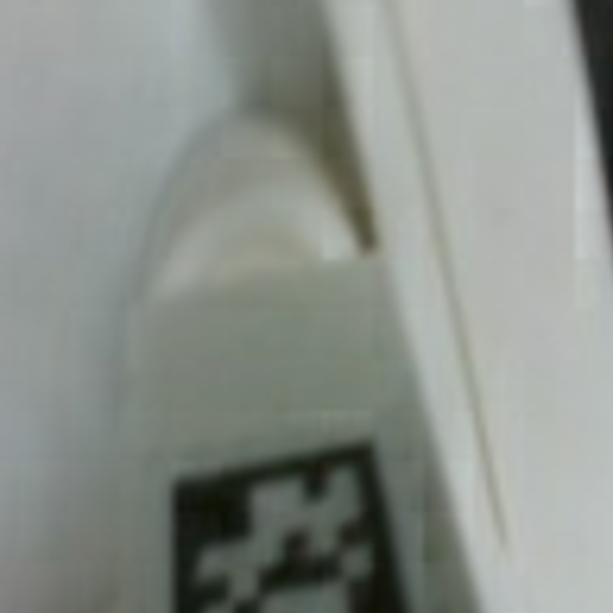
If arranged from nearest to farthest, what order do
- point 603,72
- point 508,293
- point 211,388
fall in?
point 211,388
point 508,293
point 603,72

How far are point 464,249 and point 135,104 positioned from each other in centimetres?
5.2

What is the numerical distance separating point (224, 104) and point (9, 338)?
39 mm

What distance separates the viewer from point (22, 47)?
0.483ft

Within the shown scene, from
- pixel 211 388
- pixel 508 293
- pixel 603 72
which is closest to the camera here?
pixel 211 388

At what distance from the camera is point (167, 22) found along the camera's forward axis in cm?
14.9

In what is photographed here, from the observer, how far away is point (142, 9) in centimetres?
14.8

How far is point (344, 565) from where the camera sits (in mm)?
91

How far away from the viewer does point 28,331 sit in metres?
0.154

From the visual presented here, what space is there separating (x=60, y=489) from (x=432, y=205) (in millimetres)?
67

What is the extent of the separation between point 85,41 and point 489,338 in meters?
0.064

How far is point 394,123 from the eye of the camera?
5.03 inches

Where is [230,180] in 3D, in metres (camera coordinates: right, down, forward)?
(-0.011, -0.010, 0.143)

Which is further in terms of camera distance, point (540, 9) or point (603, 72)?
point (603, 72)

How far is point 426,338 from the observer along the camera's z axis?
0.435 ft

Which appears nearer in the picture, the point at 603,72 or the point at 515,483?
the point at 515,483

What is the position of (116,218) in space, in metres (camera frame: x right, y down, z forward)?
(-0.029, -0.008, 0.153)

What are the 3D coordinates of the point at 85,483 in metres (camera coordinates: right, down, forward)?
(-0.035, 0.016, 0.159)

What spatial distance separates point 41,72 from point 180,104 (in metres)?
0.021

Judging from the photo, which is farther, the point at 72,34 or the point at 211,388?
the point at 72,34

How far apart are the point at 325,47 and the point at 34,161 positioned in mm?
45

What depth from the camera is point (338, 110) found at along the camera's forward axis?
15.2 centimetres

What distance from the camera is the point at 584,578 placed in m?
0.141
